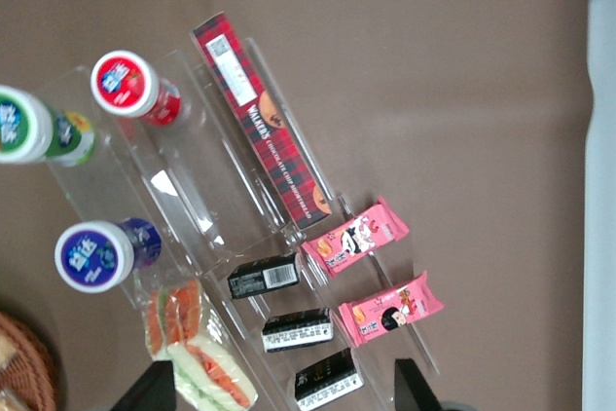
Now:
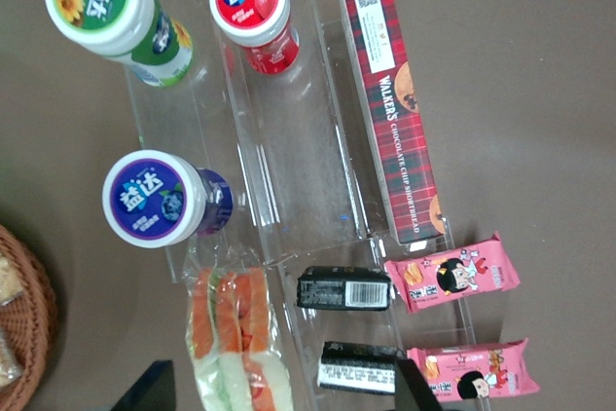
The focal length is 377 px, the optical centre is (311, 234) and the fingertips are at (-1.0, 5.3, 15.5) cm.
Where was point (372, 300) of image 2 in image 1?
[285, 278]
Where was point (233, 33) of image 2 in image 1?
[119, 112]
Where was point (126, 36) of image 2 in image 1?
[38, 146]
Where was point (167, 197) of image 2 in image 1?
[103, 253]
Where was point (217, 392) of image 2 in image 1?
[177, 373]
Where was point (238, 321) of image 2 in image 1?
[180, 322]
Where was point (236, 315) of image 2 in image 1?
[178, 318]
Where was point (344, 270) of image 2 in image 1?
[262, 262]
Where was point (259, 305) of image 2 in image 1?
[194, 307]
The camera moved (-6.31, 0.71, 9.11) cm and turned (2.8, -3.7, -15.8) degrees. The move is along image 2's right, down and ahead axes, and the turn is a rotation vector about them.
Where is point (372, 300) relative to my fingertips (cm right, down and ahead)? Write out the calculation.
In image 1: (285, 278)
Lens distortion: small
Without the rotation = (285, 278) rotated by (-2.8, 3.7, 15.8) degrees = (295, 291)
Disparity in x = 295 - 372 = -77 px
Pixels from centre = 295 - 311 = -16 px
Depth = (focal length * move right - pixels from centre * move ahead) / disparity = (377 * (-6.31) - (-16) * 9.11) / (-77) = (-2378.87 - (-145.76)) / (-77) = -2233.11 / (-77) = 29.0 cm
Right of the camera = (x - centre x) * depth / focal length = (372 - 311) * 29.0 / 377 = 4.7 cm
Down from the camera = (y - centre y) * depth / focal length = (300 - 234) * 29.0 / 377 = 5.1 cm
From the fingertips = (right, down, depth) - fingertips = (4.7, 5.1, 29.0) - (-1.0, 5.3, 15.5) = (5.7, -0.2, 13.5) cm
Is that point where the fingertips would close? no
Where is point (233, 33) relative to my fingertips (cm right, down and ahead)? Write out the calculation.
In image 1: (119, 112)
Lens distortion: small
Without the rotation = (119, 112) rotated by (-2.8, 3.7, 15.8) degrees = (187, 93)
Disparity in y = 93 - 33 = 60 px
Pixels from centre = 93 - 234 = -141 px
Depth = (focal length * move down - pixels from centre * move ahead) / disparity = (377 * 0.71 - (-141) * 9.11) / 60 = (267.67 - (-1284.51)) / 60 = 1552.18 / 60 = 25.9 cm
Right of the camera ~ -5.5 cm
Down from the camera ~ -14.0 cm
From the fingertips = (right, down, depth) - fingertips = (-5.5, -14.0, 25.9) - (-1.0, 5.3, 15.5) = (-4.5, -19.3, 10.4) cm
Is that point where the fingertips would close? no
